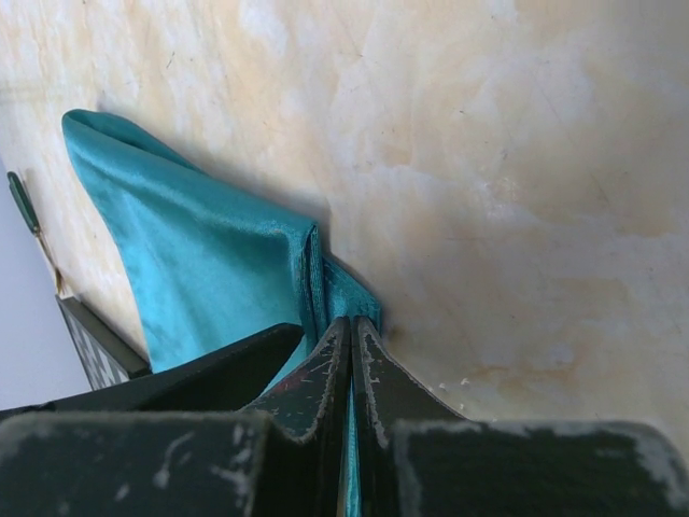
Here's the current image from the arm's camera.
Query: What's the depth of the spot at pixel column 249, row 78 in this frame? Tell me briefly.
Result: The spot at pixel column 249, row 78 sits about 157 millimeters away.
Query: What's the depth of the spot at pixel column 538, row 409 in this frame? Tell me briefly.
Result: The spot at pixel column 538, row 409 sits about 109 millimeters away.
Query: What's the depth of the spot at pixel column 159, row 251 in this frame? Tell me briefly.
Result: The spot at pixel column 159, row 251 sits about 259 millimeters away.
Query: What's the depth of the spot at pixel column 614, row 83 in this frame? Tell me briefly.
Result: The spot at pixel column 614, row 83 sits about 75 millimeters away.
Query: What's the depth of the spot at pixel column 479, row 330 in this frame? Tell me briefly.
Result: The spot at pixel column 479, row 330 sits about 115 millimeters away.
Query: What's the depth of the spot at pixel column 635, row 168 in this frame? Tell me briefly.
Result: The spot at pixel column 635, row 168 sits about 77 millimeters away.
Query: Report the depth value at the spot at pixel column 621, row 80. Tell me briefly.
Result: The spot at pixel column 621, row 80 sits about 74 millimeters away.
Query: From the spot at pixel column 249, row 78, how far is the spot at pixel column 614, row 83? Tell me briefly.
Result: About 116 millimeters.
